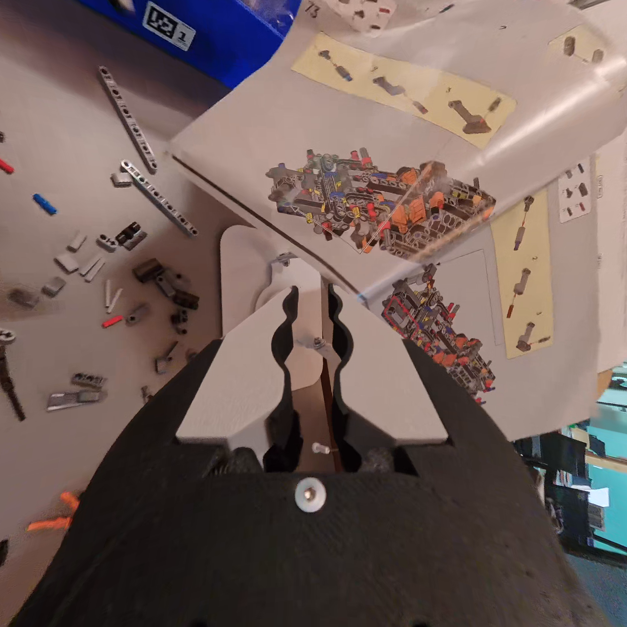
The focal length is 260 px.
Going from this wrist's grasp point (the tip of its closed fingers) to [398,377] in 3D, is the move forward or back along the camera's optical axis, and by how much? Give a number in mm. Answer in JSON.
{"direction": "back", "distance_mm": 73}

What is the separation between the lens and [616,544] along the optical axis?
8.074 ft

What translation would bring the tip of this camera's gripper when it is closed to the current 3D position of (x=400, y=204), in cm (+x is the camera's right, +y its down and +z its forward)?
(4.8, -4.6, -0.6)

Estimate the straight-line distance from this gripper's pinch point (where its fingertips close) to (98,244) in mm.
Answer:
220

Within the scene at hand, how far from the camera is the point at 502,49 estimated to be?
161 mm

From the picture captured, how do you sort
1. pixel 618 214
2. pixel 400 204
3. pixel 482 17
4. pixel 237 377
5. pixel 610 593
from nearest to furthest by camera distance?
pixel 237 377, pixel 400 204, pixel 482 17, pixel 618 214, pixel 610 593

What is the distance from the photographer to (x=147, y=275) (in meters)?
0.26

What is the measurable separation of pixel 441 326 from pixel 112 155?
339 mm

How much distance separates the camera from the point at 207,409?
0.227 feet

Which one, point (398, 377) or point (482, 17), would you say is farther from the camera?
point (482, 17)

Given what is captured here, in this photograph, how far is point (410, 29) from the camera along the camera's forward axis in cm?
18.1

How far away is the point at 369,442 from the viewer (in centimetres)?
6.8

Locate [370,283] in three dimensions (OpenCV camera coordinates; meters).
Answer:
(0.031, -0.016, 0.144)

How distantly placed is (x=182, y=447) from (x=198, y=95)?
0.39 m

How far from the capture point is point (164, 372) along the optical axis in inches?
10.78

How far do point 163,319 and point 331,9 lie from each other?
0.29 metres

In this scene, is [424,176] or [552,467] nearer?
[424,176]

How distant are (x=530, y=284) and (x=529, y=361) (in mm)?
73

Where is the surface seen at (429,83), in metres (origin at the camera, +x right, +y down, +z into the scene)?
(0.072, -0.143, 0.163)

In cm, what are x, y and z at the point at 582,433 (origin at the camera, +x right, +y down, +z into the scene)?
(436.7, 195.1, 427.7)

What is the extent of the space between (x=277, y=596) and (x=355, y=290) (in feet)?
0.40

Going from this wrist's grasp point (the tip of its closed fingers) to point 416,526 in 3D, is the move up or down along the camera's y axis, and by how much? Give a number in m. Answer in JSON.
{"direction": "down", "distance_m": 0.052}

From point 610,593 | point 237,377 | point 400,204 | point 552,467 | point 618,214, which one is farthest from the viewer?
point 552,467

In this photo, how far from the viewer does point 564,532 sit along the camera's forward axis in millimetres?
2197

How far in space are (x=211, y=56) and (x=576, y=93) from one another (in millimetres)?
330

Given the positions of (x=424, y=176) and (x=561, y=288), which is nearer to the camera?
(x=424, y=176)

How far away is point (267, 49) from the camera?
0.27 m
